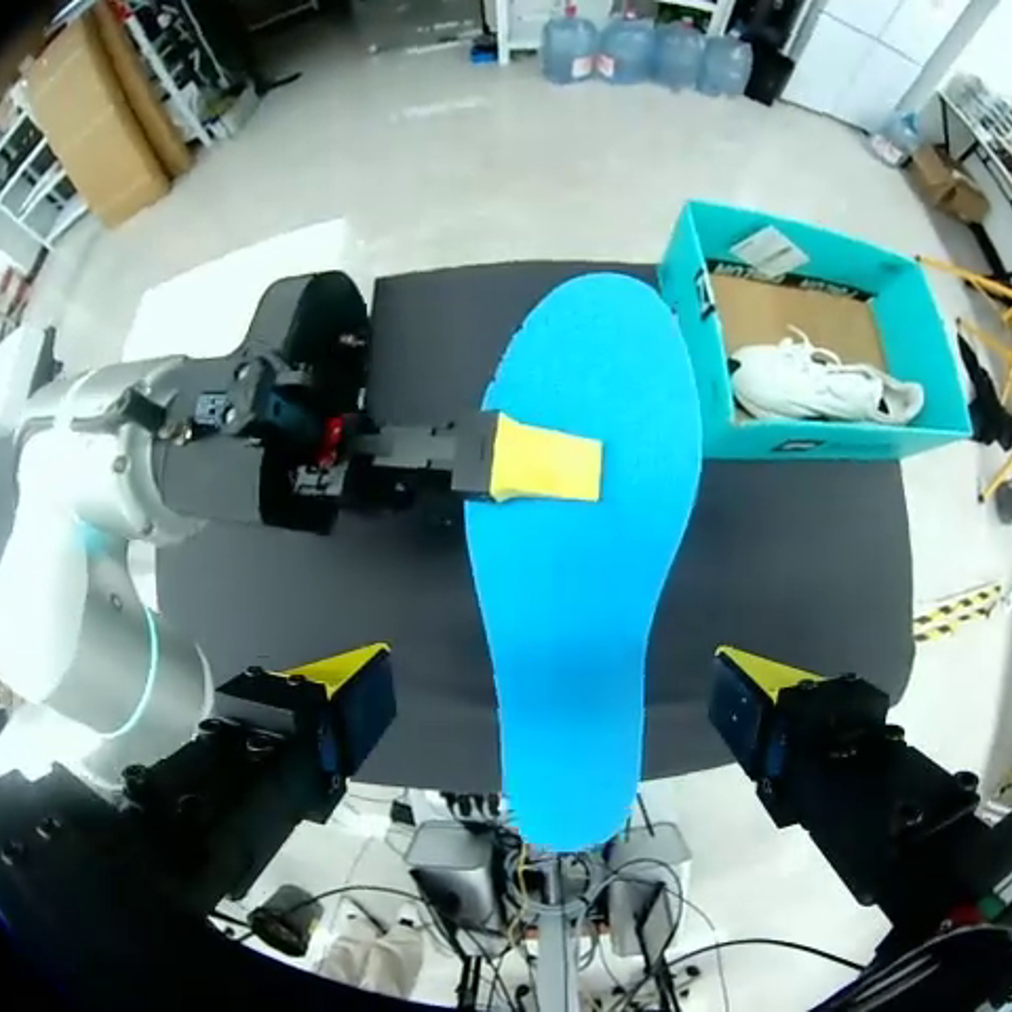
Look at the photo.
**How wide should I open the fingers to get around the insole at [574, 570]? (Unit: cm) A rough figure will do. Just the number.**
7

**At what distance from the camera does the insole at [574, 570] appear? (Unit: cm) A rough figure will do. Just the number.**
16

